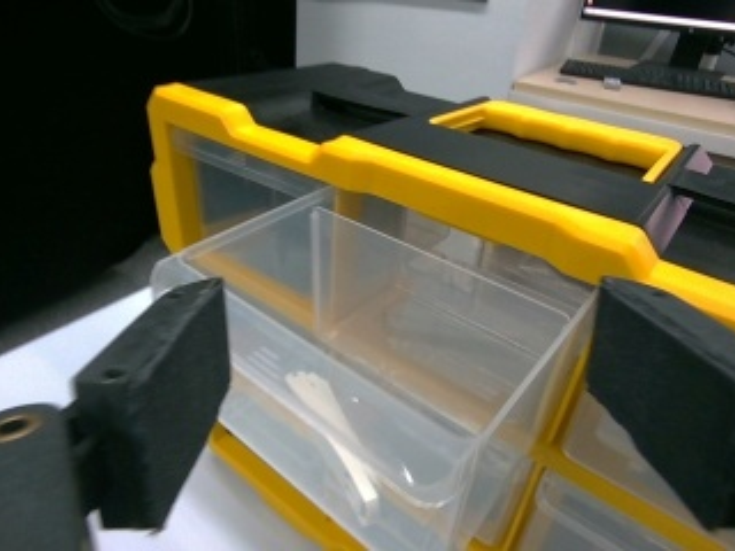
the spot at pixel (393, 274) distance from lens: 20.5 centimetres
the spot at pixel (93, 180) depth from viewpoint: 139.0 centimetres
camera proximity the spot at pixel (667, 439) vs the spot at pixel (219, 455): the spot at pixel (667, 439)
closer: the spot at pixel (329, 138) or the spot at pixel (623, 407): the spot at pixel (623, 407)
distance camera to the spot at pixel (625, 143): 26.0 centimetres
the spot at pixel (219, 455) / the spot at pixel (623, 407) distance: 39.9 centimetres
